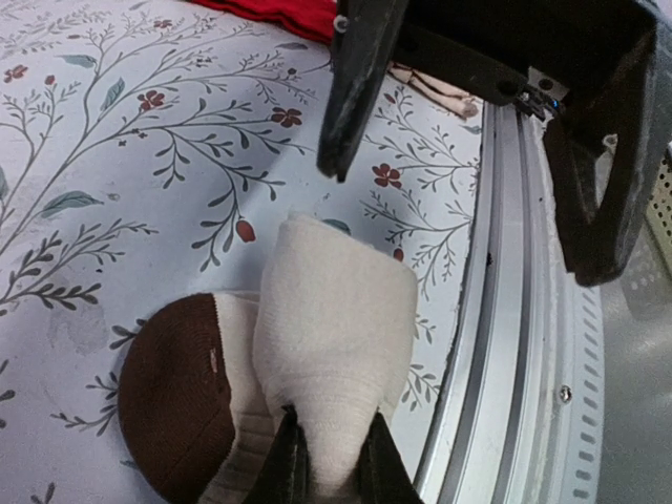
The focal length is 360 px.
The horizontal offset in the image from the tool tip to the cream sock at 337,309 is 1 mm right.
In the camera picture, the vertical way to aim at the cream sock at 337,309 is up.
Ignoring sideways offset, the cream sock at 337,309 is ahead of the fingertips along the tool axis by 15 mm.
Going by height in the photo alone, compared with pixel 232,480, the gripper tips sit higher.
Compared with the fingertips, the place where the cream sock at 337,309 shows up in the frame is higher.
